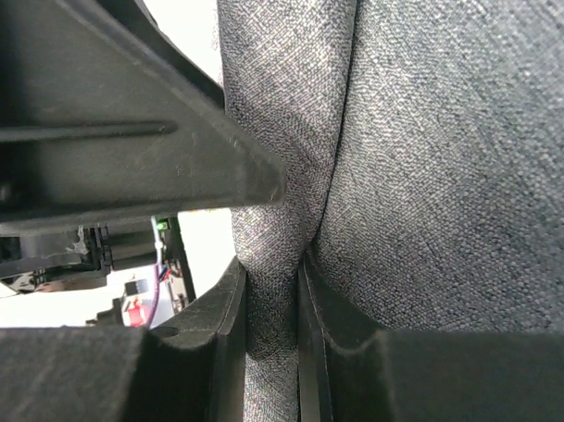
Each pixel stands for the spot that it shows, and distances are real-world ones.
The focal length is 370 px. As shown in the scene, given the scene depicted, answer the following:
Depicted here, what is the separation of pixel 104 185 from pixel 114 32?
0.126ft

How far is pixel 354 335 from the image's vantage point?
7.2 centimetres

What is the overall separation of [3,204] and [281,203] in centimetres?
7.3

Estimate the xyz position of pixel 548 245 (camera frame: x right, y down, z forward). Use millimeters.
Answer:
(54, 7, 73)

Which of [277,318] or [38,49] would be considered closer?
[38,49]

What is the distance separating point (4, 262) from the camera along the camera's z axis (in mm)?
282

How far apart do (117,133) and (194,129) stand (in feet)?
0.07

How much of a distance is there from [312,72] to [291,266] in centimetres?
6.4

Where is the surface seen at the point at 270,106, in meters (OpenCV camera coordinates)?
(-0.004, -0.033, 0.117)

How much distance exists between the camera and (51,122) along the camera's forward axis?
0.09 meters

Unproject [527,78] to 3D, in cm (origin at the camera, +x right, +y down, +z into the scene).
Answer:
(4.9, -2.6, 7.2)

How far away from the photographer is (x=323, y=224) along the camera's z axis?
13.8cm

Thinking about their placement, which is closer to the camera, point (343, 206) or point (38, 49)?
point (38, 49)

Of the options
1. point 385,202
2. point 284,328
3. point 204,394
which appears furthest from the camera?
point 284,328

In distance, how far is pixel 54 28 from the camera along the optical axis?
0.09 meters

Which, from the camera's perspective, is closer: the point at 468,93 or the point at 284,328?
the point at 468,93

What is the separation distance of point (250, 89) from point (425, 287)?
0.08 meters

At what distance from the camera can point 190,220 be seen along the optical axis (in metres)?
0.32

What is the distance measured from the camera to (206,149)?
9.8cm

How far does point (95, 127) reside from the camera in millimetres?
92

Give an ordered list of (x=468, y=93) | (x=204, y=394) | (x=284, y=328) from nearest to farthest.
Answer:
(x=204, y=394), (x=468, y=93), (x=284, y=328)

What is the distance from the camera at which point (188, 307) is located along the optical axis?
0.09 meters

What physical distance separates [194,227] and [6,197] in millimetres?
215
